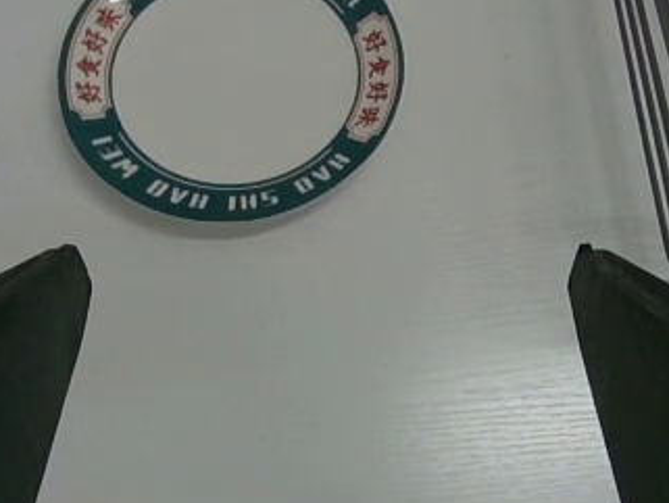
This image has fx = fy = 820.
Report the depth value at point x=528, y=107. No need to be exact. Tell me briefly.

Roughly 43 centimetres from the viewpoint.

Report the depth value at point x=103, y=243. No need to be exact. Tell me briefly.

Roughly 41 centimetres from the viewpoint.

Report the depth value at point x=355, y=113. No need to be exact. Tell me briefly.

Roughly 43 centimetres from the viewpoint.

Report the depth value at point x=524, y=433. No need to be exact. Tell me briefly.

Roughly 38 centimetres from the viewpoint.

